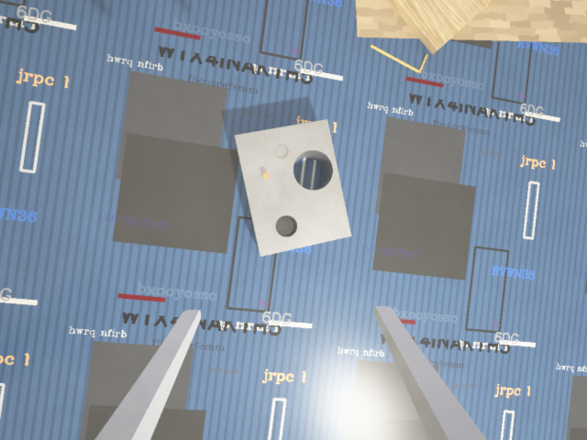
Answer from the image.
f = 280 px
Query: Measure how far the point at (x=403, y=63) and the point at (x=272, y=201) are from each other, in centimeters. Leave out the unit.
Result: 27.6
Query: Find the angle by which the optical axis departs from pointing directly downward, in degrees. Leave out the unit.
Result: 7
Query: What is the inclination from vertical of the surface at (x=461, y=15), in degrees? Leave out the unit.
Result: 90
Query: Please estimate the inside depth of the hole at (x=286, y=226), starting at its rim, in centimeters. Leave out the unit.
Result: 3.8
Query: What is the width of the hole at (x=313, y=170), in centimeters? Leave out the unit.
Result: 4.9
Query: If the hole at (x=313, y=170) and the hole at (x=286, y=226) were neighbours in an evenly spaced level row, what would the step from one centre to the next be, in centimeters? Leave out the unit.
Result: 7.6
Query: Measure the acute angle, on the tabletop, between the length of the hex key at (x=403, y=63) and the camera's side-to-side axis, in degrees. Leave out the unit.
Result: 24
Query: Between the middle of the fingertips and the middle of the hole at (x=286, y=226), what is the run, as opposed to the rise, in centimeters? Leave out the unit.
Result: 3.8
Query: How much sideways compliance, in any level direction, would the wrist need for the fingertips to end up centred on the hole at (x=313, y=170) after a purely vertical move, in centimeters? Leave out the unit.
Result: 11.4
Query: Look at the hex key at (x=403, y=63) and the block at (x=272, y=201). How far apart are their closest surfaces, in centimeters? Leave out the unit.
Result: 13.8
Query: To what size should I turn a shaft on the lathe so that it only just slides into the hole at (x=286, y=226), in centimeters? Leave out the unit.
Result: 2.6
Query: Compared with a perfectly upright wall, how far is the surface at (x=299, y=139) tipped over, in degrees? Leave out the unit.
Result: 90
